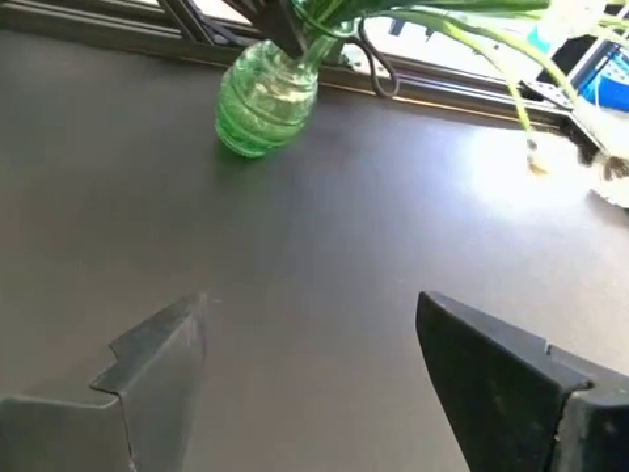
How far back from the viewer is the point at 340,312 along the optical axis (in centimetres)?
28.8

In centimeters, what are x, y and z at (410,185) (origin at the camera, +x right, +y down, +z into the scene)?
(9.1, -4.8, 41.5)

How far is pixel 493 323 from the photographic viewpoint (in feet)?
0.289

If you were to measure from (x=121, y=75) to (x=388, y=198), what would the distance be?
27.6cm

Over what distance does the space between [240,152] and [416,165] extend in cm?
18.6

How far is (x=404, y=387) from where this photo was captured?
0.871ft

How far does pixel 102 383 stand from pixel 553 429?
0.217ft

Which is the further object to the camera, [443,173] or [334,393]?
[443,173]

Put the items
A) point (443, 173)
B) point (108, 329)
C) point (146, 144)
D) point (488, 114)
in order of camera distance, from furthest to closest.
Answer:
point (488, 114)
point (443, 173)
point (146, 144)
point (108, 329)

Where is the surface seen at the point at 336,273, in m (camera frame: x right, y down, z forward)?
(0.015, 0.027, 0.310)

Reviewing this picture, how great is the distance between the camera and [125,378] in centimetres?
6.2

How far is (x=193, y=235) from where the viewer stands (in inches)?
11.46

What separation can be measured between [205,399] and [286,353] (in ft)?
0.181

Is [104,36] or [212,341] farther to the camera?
[104,36]

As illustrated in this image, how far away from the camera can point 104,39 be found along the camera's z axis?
1.353 ft

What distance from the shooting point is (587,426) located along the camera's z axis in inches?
2.29

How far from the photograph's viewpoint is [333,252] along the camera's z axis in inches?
12.73

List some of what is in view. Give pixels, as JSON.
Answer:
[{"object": "green glass vase", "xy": [265, 92]}]
